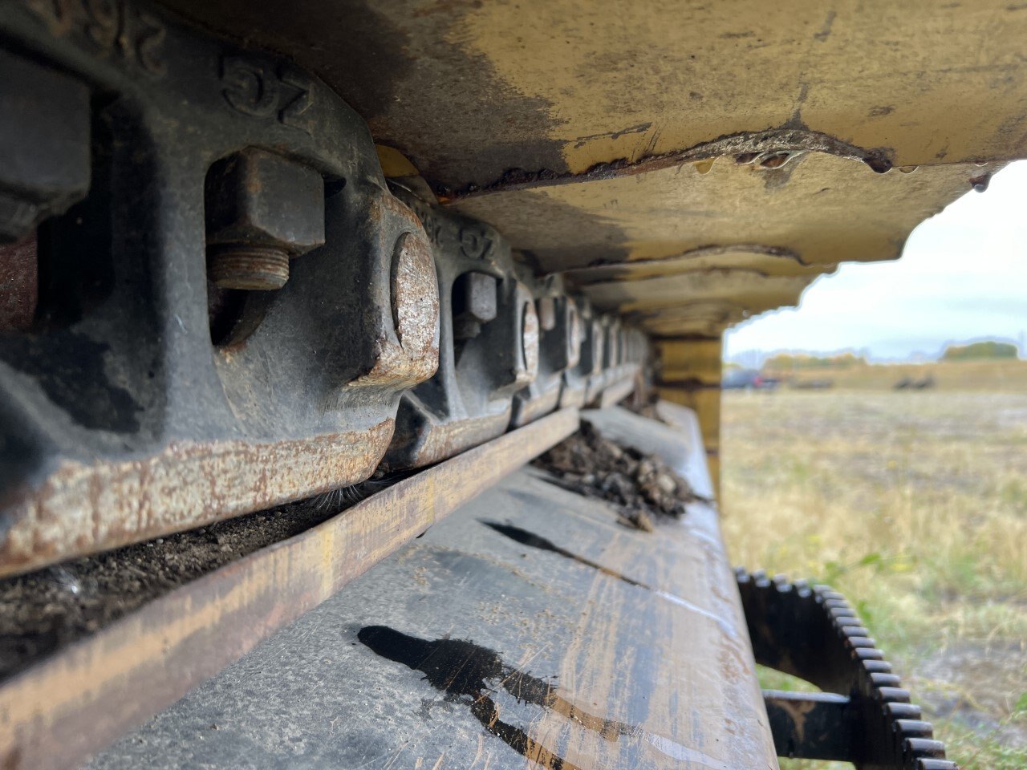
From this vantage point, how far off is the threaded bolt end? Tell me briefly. Estimated at 23.5cm.
